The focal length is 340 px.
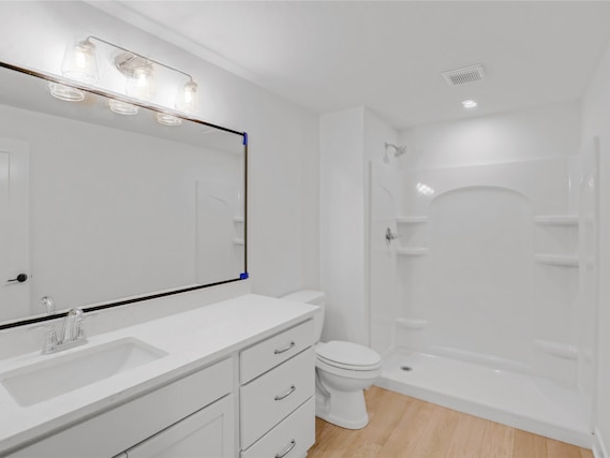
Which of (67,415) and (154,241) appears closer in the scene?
(67,415)

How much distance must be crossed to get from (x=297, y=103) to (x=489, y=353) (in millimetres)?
2807

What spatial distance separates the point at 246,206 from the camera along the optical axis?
87.6 inches

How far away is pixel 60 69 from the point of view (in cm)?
139

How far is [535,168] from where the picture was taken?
288 cm

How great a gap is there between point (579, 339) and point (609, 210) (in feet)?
4.70

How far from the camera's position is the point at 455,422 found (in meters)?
2.37

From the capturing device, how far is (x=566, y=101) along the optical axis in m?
2.77

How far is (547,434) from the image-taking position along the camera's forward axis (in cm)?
221

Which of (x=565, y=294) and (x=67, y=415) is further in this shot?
(x=565, y=294)

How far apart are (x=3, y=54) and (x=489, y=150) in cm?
338

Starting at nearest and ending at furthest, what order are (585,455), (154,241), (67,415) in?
(67,415) < (154,241) < (585,455)

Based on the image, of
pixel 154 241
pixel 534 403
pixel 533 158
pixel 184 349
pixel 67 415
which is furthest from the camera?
pixel 533 158

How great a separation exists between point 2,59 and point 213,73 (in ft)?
3.37

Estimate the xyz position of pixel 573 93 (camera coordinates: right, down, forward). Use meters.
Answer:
(2.04, -1.03, 2.60)

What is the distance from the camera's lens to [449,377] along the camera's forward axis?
289 cm

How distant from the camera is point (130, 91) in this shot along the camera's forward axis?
5.25ft

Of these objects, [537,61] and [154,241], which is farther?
[537,61]

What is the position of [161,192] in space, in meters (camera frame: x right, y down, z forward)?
(-0.74, -0.19, 1.74)

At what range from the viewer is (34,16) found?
1.32m

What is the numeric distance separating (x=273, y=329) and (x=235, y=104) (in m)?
1.45

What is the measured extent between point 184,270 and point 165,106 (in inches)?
34.4

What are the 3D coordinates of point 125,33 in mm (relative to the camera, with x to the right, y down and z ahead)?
(-850, -926, 1612)
